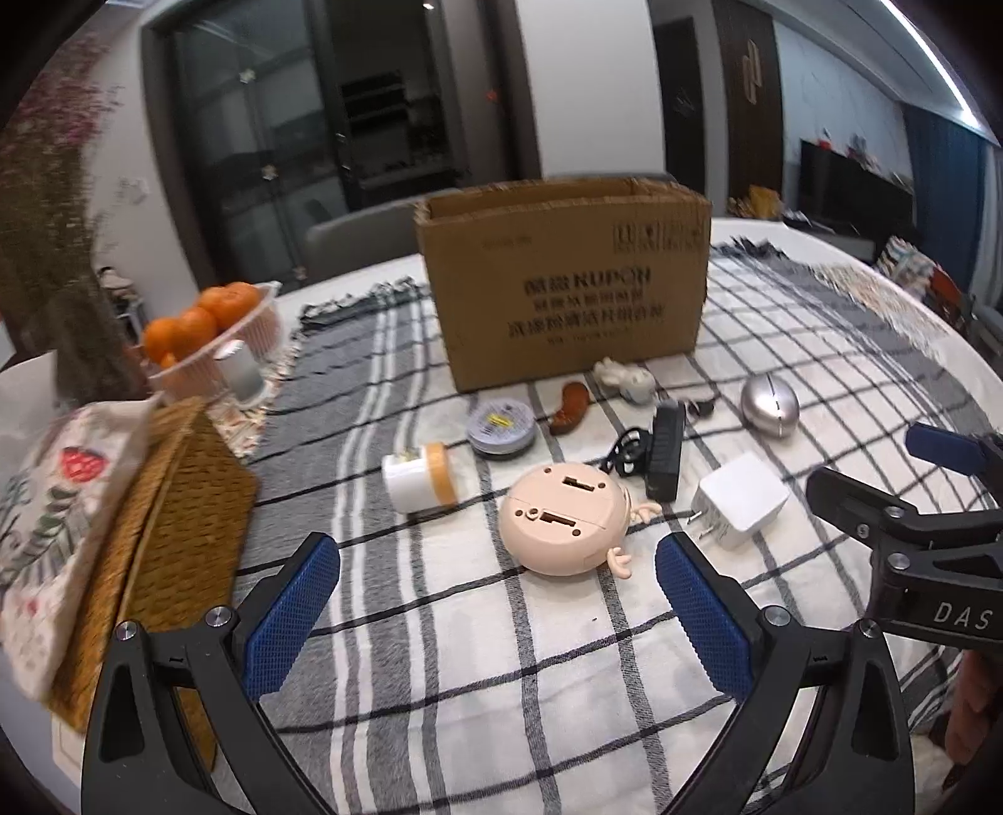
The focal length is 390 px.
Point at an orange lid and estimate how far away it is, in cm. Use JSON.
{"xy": [439, 476], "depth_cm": 22.6}
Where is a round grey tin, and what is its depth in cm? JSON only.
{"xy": [502, 427], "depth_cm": 27.1}
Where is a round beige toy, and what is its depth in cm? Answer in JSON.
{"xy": [565, 518], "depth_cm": 19.0}
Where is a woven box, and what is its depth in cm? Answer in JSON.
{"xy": [170, 515], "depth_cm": 16.7}
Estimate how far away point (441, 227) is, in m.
0.229
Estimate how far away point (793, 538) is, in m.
0.184
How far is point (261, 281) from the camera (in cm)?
145.3
